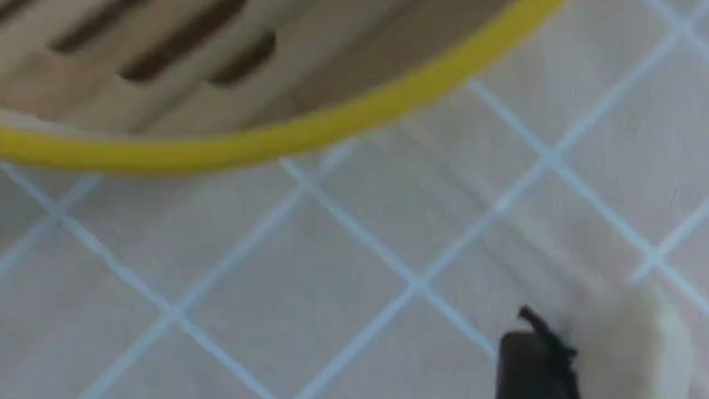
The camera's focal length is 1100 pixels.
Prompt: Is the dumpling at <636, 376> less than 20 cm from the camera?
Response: No.

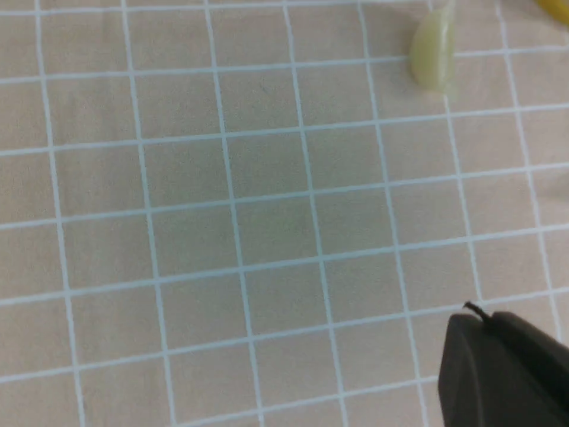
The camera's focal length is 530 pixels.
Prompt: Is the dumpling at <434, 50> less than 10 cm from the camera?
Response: No.

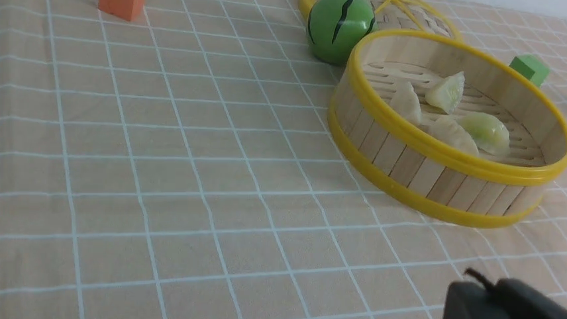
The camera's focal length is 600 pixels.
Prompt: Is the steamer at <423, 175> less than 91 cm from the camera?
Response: Yes.

